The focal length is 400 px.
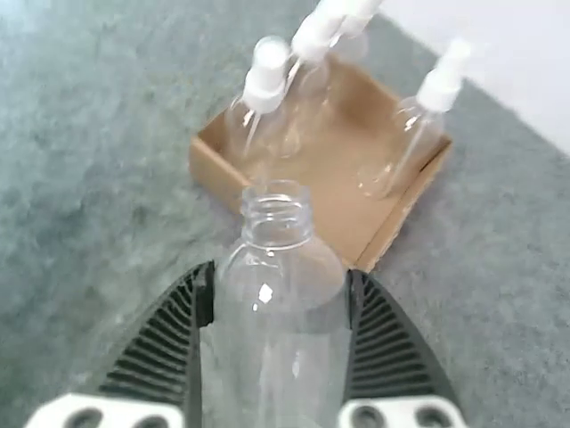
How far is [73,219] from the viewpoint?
30.7cm

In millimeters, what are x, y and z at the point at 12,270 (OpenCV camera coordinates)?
(-198, 39, 284)

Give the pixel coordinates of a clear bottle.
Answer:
[273, 335]

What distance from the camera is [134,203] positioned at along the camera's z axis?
32.0cm

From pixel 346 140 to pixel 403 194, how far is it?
0.08 meters

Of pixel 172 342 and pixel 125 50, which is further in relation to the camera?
pixel 125 50

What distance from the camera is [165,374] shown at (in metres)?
0.09

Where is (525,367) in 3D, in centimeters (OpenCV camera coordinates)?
(19.7, 13.0, 34.3)

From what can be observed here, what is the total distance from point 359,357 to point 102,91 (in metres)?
0.35

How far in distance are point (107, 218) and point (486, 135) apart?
407 millimetres

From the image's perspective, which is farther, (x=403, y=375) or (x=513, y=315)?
(x=513, y=315)

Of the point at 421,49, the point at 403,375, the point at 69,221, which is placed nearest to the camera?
the point at 403,375

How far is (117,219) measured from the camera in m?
0.31

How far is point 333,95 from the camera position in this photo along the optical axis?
15.98 inches

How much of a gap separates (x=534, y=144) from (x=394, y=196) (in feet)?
0.69

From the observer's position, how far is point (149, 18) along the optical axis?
1.321 feet

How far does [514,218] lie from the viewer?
0.41 metres

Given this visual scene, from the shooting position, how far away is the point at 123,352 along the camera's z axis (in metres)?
0.09
